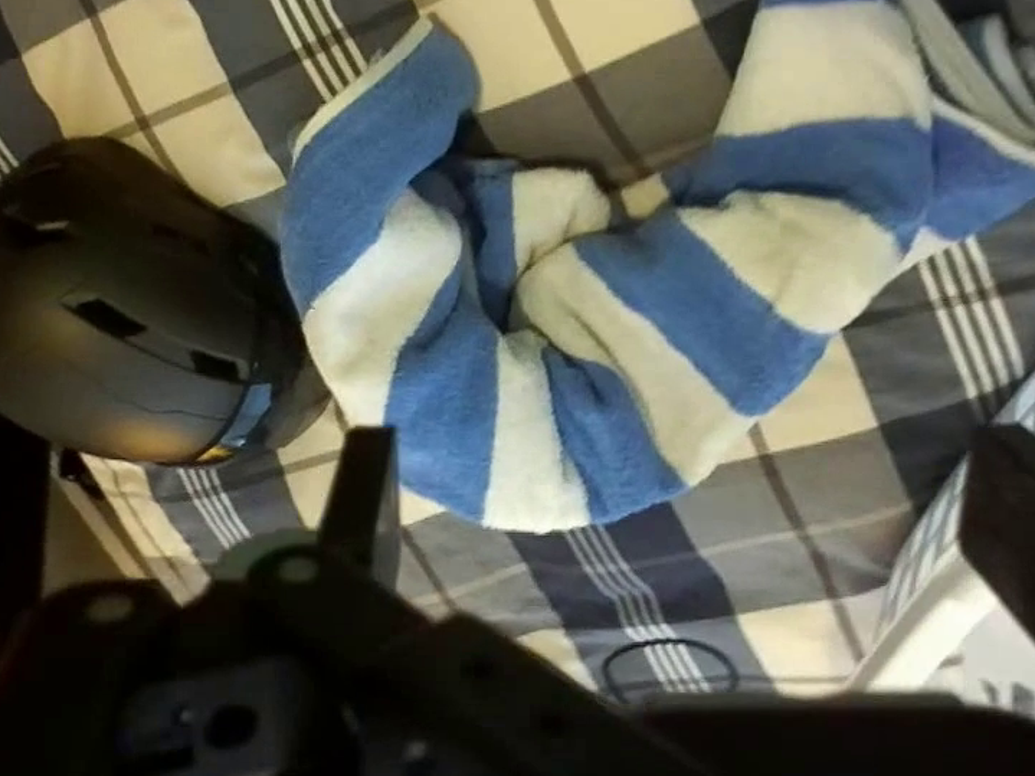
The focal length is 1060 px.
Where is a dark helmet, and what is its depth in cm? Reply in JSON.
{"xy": [115, 301], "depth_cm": 73.4}
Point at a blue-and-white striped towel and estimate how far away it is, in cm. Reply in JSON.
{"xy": [438, 412], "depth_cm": 62.1}
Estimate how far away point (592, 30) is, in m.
0.655
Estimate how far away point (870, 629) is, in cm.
82.7
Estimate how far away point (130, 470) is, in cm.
98.0
